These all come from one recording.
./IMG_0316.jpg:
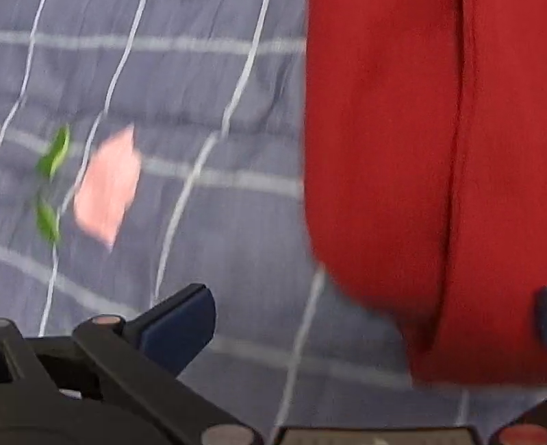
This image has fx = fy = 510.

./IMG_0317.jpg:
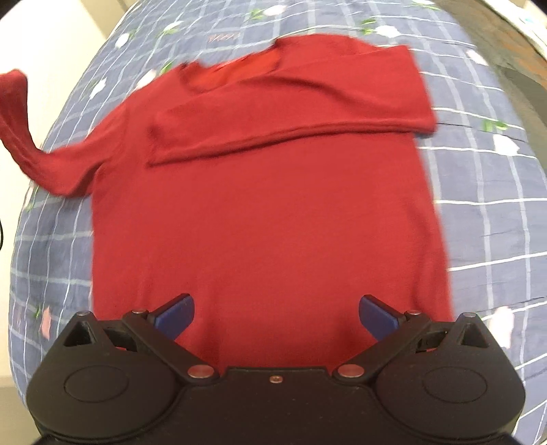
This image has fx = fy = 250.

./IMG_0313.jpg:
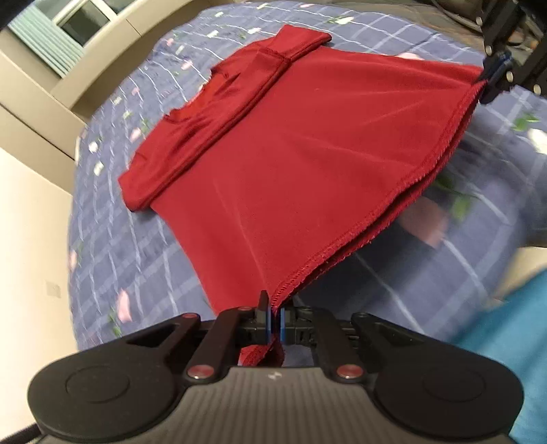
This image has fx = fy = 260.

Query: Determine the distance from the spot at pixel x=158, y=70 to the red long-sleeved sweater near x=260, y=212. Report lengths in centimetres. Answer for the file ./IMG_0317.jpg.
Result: Somewhere around 37 centimetres.
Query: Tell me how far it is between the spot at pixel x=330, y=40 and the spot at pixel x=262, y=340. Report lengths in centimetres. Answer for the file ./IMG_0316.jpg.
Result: About 12 centimetres apart.
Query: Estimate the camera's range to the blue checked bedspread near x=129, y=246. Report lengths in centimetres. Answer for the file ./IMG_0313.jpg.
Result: 38 centimetres from the camera.
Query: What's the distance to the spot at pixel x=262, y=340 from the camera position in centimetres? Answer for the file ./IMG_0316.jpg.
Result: About 20 centimetres.
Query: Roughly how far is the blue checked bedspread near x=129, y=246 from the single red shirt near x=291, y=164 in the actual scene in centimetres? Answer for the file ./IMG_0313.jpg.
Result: The distance is about 30 centimetres.
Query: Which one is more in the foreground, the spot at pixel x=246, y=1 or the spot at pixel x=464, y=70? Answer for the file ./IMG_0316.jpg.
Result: the spot at pixel x=464, y=70
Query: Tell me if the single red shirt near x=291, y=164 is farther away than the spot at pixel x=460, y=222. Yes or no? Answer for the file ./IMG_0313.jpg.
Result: Yes.
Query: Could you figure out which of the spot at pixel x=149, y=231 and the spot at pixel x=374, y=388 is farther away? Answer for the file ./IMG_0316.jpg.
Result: The spot at pixel x=149, y=231 lies farther out.
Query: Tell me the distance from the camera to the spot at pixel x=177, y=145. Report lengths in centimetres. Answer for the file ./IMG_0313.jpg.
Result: Estimated at 36 centimetres.
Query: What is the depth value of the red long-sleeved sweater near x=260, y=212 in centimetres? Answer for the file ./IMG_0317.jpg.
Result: 24 centimetres or so.
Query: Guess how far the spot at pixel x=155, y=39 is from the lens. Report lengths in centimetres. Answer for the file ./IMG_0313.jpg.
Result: It's about 132 centimetres away.
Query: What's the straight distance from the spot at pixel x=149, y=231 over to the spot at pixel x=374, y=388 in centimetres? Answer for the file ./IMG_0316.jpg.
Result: Straight line: 11 centimetres.
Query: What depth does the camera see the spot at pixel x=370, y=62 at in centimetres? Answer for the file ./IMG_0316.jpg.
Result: The camera is 16 centimetres from the spot at pixel x=370, y=62.
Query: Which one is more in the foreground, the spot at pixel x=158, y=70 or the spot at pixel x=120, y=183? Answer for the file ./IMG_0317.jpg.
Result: The nearer one is the spot at pixel x=120, y=183.
